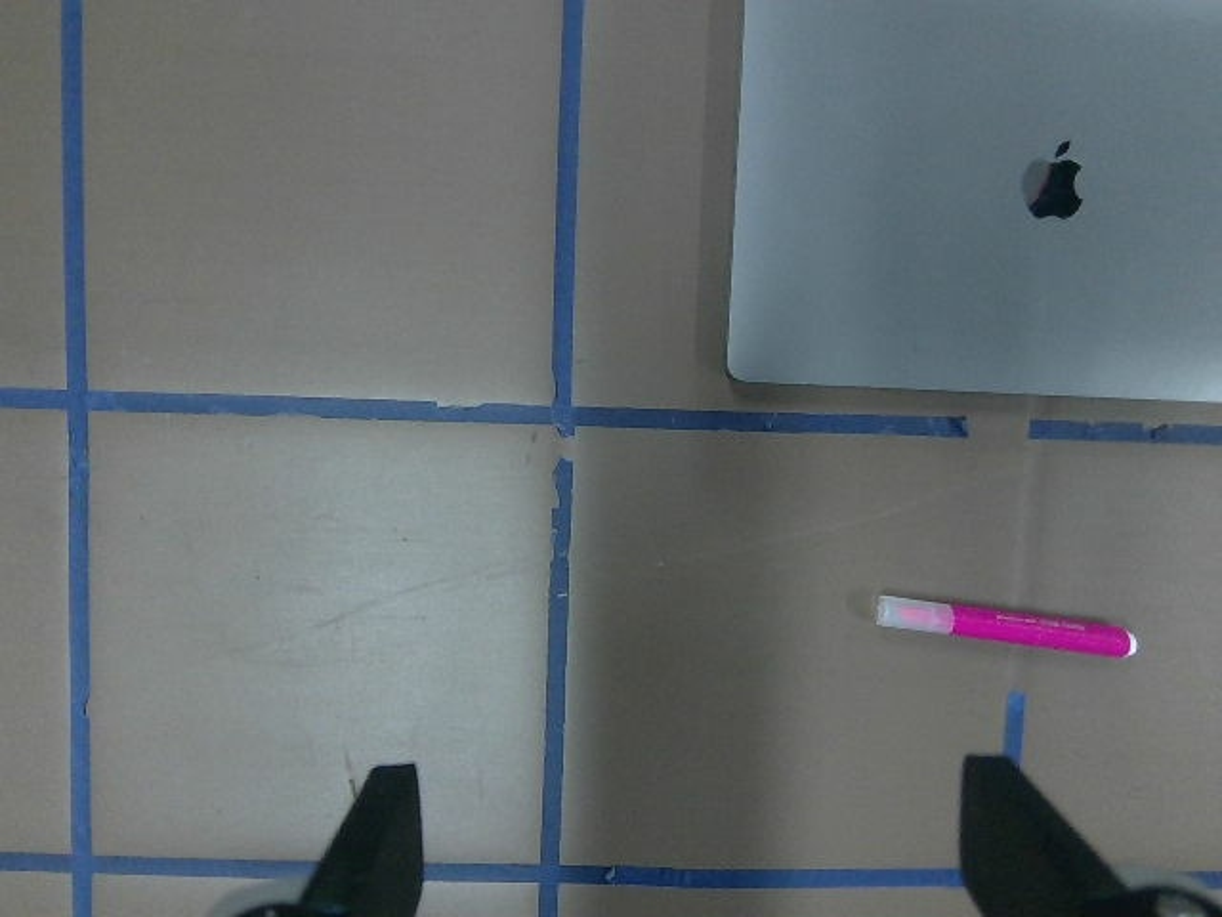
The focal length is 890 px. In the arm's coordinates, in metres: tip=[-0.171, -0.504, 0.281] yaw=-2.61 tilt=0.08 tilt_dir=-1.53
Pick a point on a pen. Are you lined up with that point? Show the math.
Pen: pixel (1003, 625)
Spot straight below the gripper: (622, 552)
Offset right in the image ≈ 0.194 m
Offset up in the image ≈ -0.041 m
Image right, in the arm's axes = (cos(yaw), sin(yaw)) = (cos(-2.61), sin(-2.61)) = (-0.862, -0.507)
Image up, in the arm's axes = (-sin(yaw), cos(yaw)) = (0.507, -0.862)
Move = offset right * image right + offset up * image up = 0.194 * (-0.862, -0.507) + (-0.041) * (0.507, -0.862) = (-0.188, -0.063) m
Goal = tip + move = (-0.171, -0.504) + (-0.188, -0.063) = (-0.359, -0.567) m
Length of the move = sqrt((-0.188)^2 + (-0.063)^2) = 0.198 m
Lined up (within 0.02 m)? 0.198 >= 0.02, so no
